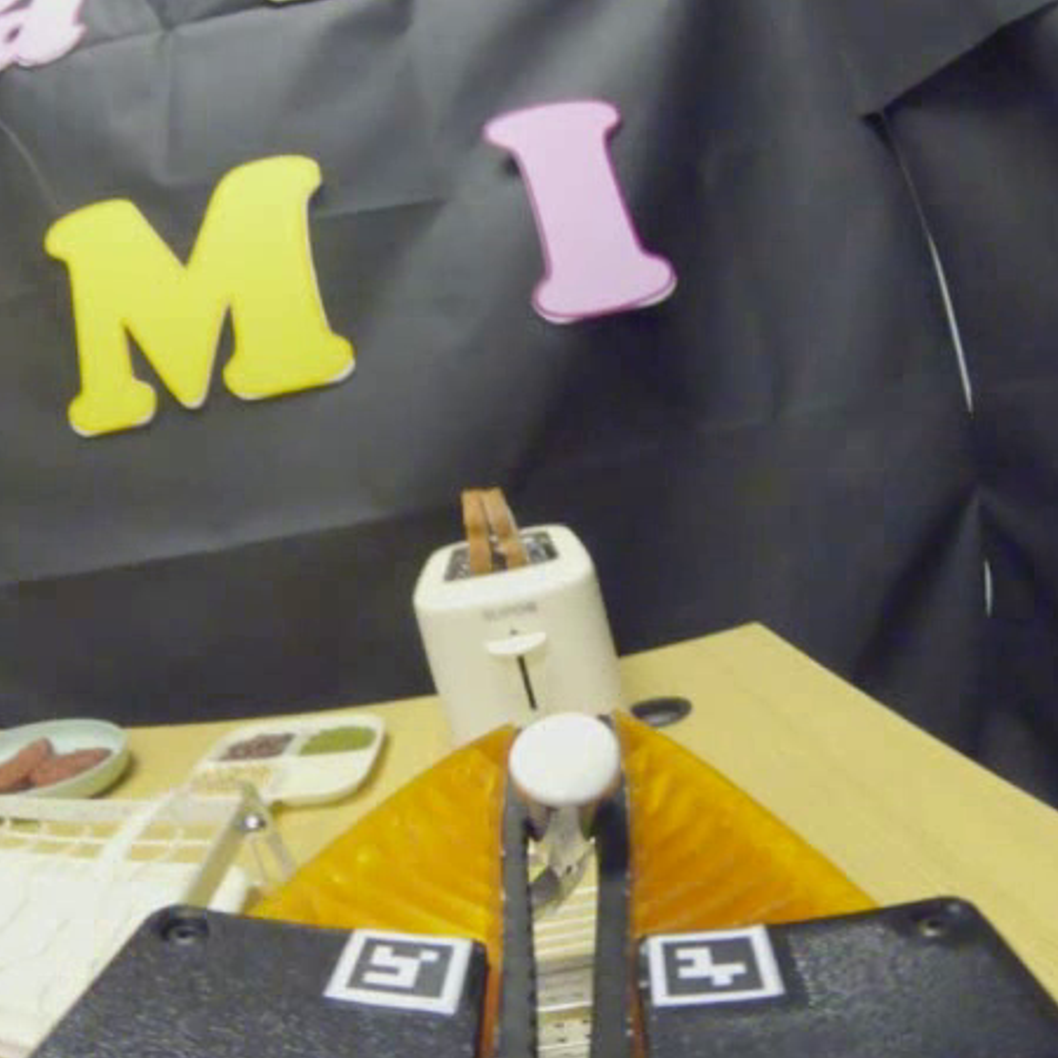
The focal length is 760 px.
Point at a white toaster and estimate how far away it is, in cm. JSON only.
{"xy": [518, 643], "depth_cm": 44.1}
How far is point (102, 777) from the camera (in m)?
0.476
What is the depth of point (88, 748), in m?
0.544
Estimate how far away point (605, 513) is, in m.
0.804
